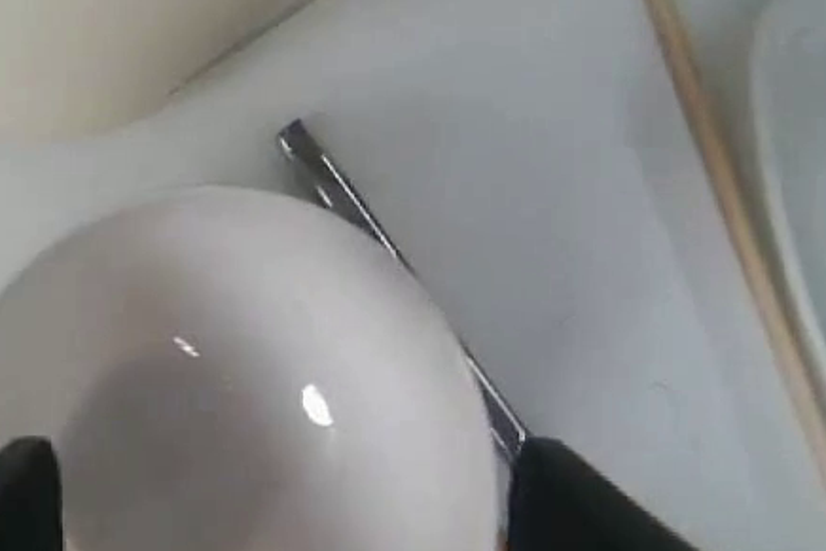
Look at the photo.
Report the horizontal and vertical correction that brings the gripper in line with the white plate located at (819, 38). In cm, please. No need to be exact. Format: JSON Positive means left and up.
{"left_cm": -20, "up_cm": 2}
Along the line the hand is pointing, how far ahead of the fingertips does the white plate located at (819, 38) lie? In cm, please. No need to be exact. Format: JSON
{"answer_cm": 26}
